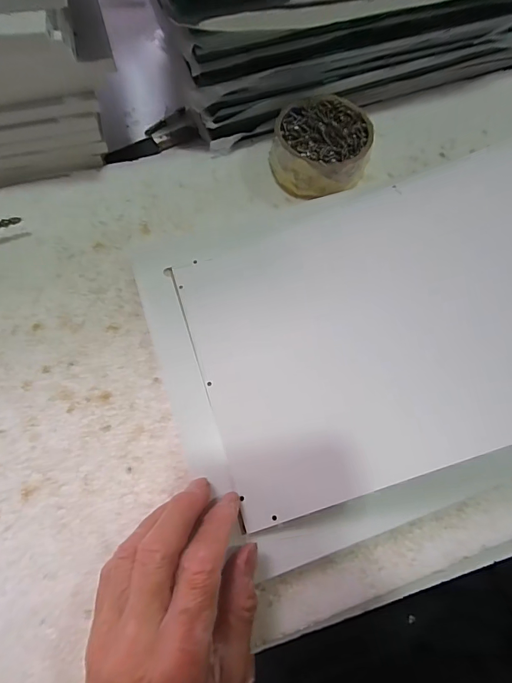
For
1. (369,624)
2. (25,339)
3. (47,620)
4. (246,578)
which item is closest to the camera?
(246,578)

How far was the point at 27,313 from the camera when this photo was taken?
309 millimetres

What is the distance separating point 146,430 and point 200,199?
206 millimetres

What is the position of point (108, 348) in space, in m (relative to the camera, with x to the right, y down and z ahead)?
(-0.113, 0.005, 0.299)

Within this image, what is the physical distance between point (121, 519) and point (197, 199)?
0.867 feet

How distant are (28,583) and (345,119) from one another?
0.423 meters

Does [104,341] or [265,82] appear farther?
[265,82]

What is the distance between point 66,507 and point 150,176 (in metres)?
0.281

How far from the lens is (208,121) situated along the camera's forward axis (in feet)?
1.132

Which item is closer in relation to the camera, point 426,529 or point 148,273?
point 426,529

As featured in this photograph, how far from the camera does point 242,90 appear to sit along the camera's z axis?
0.334m

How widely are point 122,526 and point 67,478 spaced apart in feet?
0.161

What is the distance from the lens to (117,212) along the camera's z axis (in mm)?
344

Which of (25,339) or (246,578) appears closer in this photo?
(246,578)

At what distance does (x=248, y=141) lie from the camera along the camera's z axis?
0.379 meters

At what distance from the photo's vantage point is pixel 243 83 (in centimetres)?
32.9

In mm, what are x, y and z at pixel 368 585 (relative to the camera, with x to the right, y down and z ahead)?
(73, 158, 252)

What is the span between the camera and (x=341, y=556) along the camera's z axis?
10.07 inches

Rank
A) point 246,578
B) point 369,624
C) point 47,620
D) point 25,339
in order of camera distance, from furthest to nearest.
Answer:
point 369,624 → point 25,339 → point 47,620 → point 246,578

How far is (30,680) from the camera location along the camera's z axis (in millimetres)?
231

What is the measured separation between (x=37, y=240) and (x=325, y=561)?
33.4 centimetres

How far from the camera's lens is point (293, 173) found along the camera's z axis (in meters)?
0.335

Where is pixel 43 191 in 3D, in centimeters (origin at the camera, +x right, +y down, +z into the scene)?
(-19.1, -13.5, 35.1)
